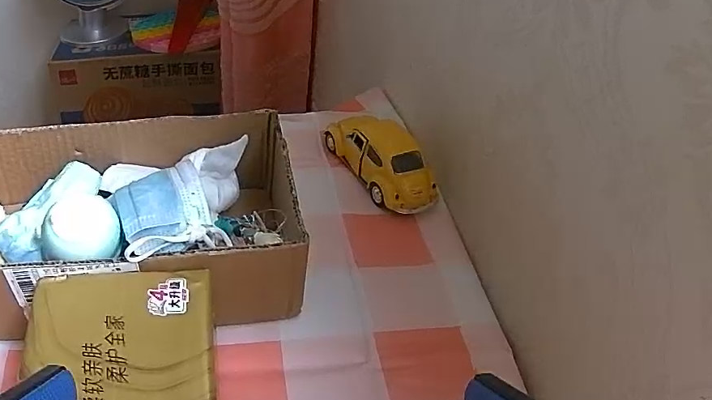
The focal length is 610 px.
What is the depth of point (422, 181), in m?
0.436
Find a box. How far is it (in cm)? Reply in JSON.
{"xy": [254, 281], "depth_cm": 33.5}
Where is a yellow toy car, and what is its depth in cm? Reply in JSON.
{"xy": [376, 150], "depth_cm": 44.1}
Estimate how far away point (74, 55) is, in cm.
105.8
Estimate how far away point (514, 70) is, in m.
0.334
